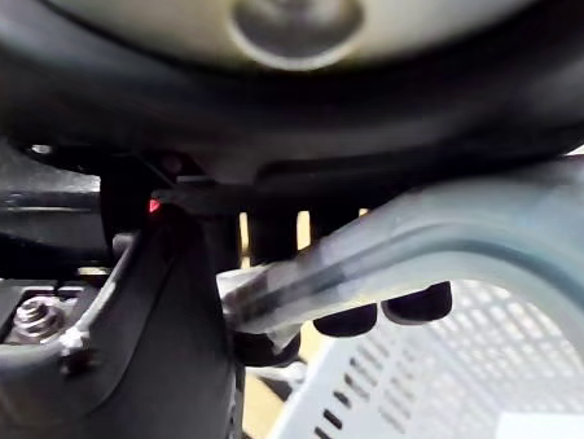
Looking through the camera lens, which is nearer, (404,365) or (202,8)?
(202,8)

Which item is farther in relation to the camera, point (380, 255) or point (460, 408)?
point (460, 408)

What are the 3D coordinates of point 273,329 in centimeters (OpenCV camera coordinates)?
(-0.4, 2.7, 9.4)

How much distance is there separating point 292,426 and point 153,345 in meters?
0.220

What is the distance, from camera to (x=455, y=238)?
0.064 metres

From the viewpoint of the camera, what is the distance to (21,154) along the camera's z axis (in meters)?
0.060

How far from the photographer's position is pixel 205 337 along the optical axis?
0.079 metres

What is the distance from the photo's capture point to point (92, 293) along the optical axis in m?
0.058

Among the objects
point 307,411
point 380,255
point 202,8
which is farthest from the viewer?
point 307,411

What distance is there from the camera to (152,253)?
0.062 m

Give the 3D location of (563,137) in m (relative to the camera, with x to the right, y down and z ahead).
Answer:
(0.041, -0.012, 0.064)

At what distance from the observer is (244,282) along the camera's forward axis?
0.314ft

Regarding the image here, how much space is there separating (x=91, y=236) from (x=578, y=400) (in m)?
0.364

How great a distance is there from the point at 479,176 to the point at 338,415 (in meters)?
0.248

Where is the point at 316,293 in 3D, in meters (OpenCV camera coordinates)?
(0.005, 0.016, 0.082)

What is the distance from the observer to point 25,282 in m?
0.058

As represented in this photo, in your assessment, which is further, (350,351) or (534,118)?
(350,351)

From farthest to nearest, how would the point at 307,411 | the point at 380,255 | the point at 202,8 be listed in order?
the point at 307,411, the point at 380,255, the point at 202,8

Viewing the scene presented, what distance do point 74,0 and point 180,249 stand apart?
0.040m

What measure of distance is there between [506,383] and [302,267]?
317mm

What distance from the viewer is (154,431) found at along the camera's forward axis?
0.062 meters

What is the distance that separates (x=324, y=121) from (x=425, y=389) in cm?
31.2

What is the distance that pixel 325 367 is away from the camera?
0.275 metres
